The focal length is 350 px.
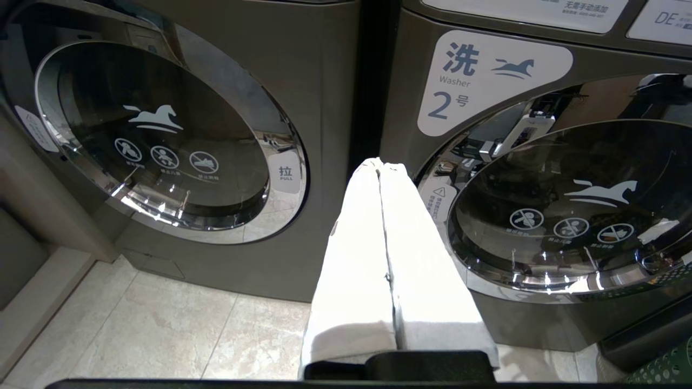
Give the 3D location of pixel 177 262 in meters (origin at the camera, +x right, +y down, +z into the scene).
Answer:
(-0.486, 0.192, 1.027)

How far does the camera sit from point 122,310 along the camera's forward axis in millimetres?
1093

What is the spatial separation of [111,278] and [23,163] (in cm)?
48.8

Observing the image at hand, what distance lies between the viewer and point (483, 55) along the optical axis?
1.332ft

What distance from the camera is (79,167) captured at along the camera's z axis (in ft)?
2.435

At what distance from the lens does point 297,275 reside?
3.156ft

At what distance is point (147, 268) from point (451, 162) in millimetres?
1021

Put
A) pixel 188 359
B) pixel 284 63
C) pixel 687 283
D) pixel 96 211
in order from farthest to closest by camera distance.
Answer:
pixel 188 359, pixel 96 211, pixel 687 283, pixel 284 63

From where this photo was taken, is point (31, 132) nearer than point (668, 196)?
No

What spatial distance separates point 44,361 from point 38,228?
1.304 ft

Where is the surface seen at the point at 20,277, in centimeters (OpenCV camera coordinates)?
(-98.7, 24.6, 107.1)

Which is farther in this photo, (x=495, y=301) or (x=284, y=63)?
(x=495, y=301)

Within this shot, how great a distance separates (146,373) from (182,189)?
0.574m

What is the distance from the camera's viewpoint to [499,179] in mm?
560

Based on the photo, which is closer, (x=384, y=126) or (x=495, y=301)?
(x=384, y=126)

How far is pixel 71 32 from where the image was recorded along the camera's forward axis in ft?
1.663

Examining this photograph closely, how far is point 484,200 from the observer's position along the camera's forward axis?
605 millimetres

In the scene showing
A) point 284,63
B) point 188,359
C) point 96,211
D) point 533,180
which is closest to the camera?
point 284,63

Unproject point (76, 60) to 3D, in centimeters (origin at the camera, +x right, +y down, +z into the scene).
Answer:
(-42.1, -21.6, 55.3)

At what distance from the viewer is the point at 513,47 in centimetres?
39.1

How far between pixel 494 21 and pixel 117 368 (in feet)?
3.971

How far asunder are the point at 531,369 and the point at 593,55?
0.921 meters

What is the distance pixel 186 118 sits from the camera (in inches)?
23.71
